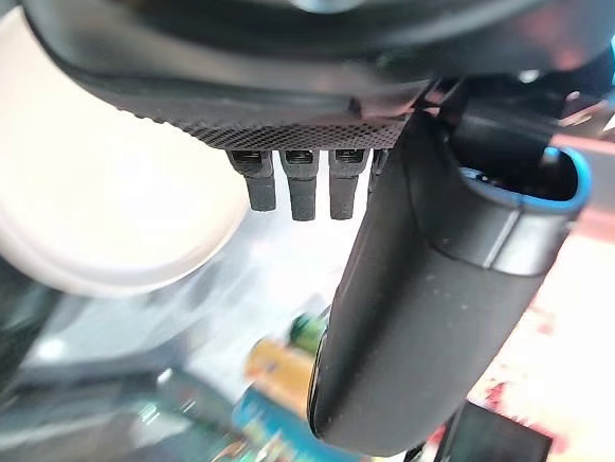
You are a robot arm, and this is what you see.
If you measured from the camera, would pixel (x=48, y=173) or pixel (x=211, y=60) be closer?
(A) pixel (x=211, y=60)
(B) pixel (x=48, y=173)
-> (A) pixel (x=211, y=60)
If you measured straight from pixel (x=256, y=59) to pixel (x=211, y=60) with a ruler, what would you get, in centimetres?
-> 0.7 centimeters
Pixel (x=116, y=286) is how far from pixel (x=325, y=371)?
(A) 9.4 centimeters
(B) 20.6 centimeters
-> (B) 20.6 centimeters
Depth estimate for pixel (x=256, y=59), please.
(A) 7.4 centimeters
(B) 4.9 centimeters
-> (B) 4.9 centimeters
What distance separates pixel (x=116, y=286) from the camera?
(A) 23.4 centimeters
(B) 42.1 centimeters
-> (A) 23.4 centimeters
What's the camera's distance to pixel (x=325, y=371)?
(A) 5.9 centimeters
(B) 8.3 centimeters
-> (B) 8.3 centimeters
